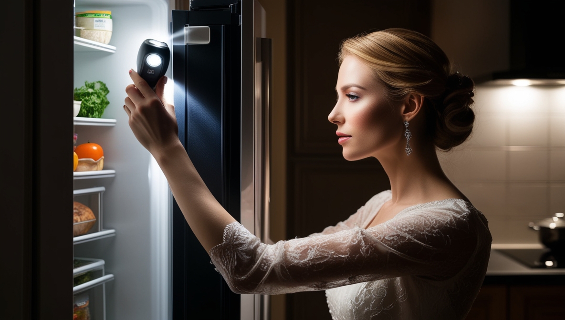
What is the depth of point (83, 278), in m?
0.95
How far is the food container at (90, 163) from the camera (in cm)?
97.6
